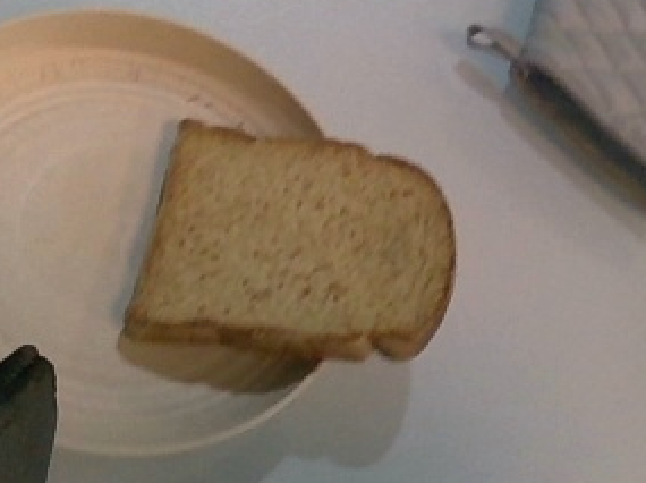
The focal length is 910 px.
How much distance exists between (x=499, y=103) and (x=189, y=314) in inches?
10.68

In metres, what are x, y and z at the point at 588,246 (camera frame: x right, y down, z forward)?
(0.154, 0.002, 0.523)

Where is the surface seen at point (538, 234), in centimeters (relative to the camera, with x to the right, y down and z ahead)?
(12.3, -0.4, 51.5)

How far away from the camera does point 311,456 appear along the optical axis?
401mm

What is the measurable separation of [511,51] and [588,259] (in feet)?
0.45

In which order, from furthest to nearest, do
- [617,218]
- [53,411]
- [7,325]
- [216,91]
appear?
[617,218]
[216,91]
[7,325]
[53,411]

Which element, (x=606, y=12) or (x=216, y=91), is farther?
(x=606, y=12)

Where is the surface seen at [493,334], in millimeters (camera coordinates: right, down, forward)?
(88, 48, 470)

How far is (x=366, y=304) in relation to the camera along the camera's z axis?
0.39 meters

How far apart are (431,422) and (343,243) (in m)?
0.10

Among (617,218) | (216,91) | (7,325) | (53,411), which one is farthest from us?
(617,218)

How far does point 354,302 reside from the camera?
39.2 cm

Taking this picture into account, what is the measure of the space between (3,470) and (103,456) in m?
0.29

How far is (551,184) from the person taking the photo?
540 millimetres

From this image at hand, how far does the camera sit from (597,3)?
60.6cm

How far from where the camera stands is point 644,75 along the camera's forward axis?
586 millimetres

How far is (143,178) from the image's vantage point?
437mm

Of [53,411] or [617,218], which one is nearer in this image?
[53,411]

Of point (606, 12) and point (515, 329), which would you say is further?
point (606, 12)

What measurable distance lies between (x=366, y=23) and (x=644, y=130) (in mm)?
183

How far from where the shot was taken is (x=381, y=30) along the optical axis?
55.8 cm

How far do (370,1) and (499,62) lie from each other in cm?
9.3

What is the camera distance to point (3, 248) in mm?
394
